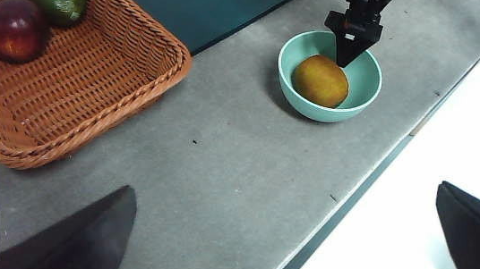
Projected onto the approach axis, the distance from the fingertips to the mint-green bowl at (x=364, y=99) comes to 328mm.
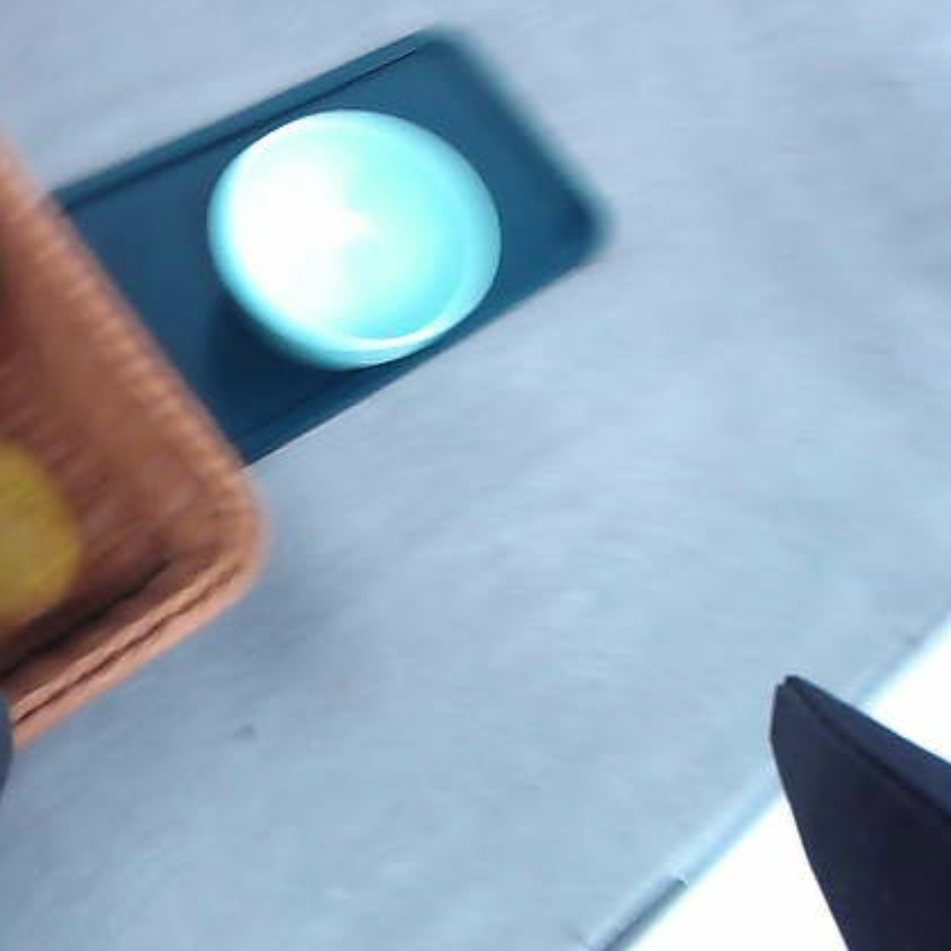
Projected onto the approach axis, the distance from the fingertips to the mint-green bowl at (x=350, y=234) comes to 410mm.
